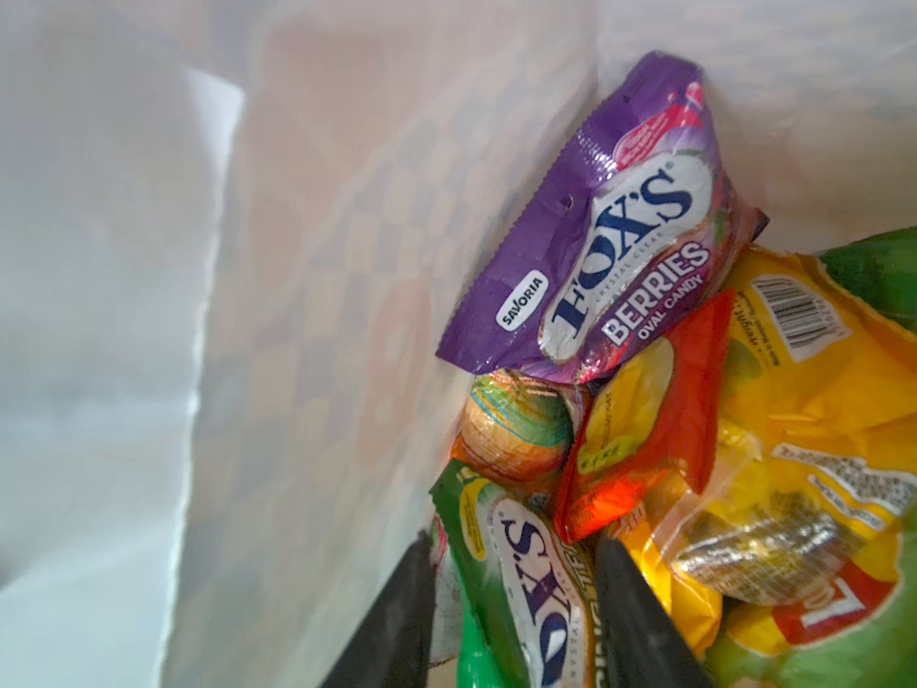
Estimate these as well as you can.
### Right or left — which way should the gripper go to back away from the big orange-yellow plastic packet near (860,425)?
left

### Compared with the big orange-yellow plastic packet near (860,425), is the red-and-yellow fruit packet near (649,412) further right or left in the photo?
left

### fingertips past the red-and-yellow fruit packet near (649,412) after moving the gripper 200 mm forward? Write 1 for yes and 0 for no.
1

